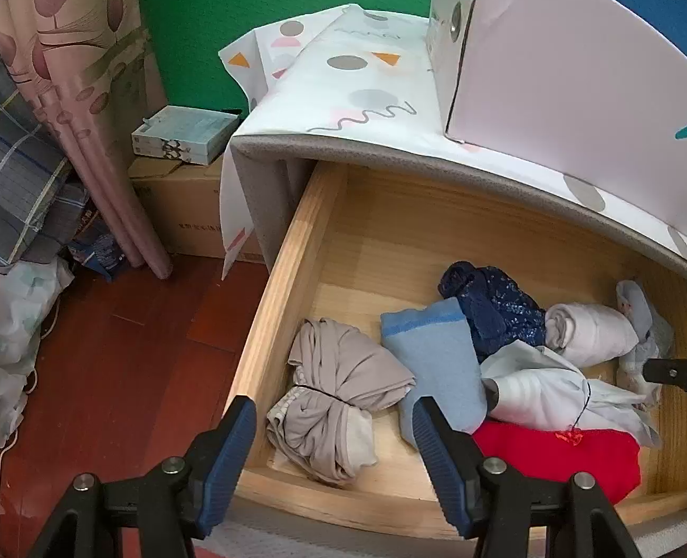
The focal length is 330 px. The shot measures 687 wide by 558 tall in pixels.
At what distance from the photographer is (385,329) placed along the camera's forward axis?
0.236 m

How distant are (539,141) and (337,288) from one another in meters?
0.195

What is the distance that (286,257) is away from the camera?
0.201 metres

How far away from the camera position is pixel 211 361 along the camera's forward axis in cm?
56.7

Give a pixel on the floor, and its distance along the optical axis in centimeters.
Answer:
(126, 350), 57.1 centimeters

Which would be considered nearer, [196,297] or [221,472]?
[221,472]

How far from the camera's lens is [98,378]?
533mm

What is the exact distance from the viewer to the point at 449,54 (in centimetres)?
14.8

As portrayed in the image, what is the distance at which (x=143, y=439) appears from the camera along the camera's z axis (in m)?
0.477

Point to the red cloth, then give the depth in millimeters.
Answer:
[559,456], 146 millimeters

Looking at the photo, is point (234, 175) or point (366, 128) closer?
point (366, 128)

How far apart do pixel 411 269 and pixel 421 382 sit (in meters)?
0.116

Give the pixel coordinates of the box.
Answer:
(575, 71)

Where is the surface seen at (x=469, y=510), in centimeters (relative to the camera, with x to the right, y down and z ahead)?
(3.1, 5.4, 5.8)

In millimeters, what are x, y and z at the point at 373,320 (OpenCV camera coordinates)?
(24, 34, 261)

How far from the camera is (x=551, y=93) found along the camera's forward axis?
4.97 inches

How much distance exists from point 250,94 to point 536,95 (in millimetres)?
388

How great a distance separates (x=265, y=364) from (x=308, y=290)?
0.283ft

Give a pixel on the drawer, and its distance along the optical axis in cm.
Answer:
(280, 287), 19.0 cm

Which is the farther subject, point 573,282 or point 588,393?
point 573,282

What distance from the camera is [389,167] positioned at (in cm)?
16.5
